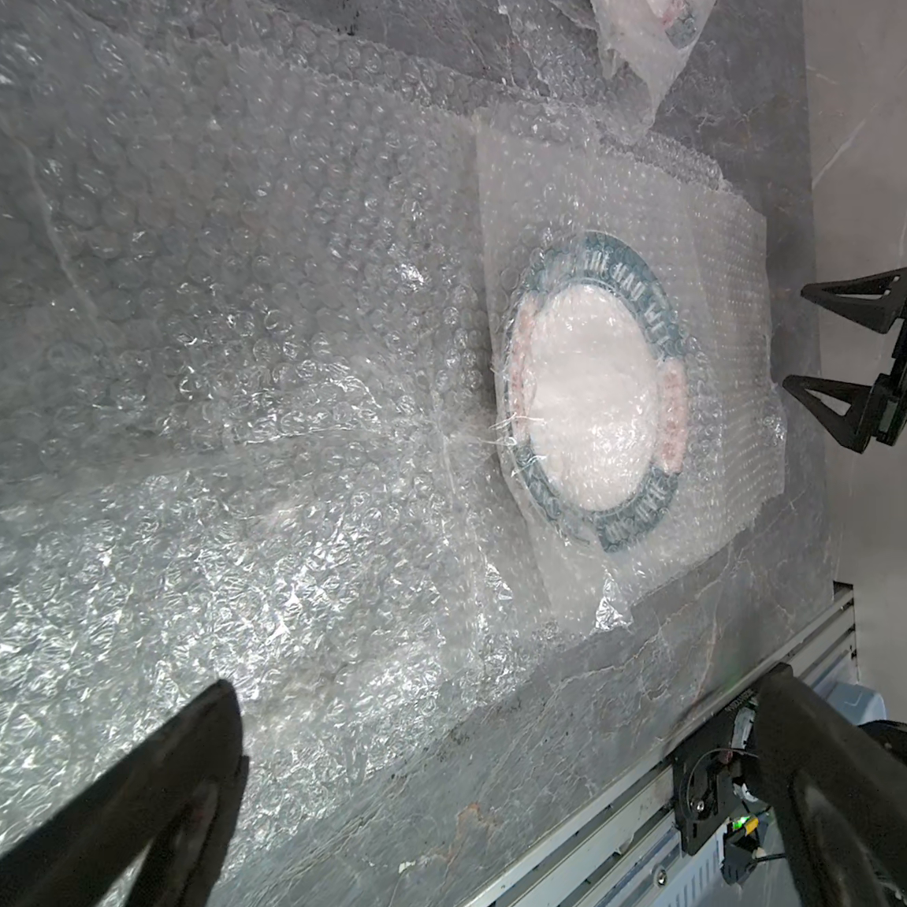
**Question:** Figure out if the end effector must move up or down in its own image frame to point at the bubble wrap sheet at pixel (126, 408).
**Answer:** up

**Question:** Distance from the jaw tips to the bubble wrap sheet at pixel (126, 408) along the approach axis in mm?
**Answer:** 97

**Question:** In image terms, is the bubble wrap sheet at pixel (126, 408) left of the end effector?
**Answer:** yes

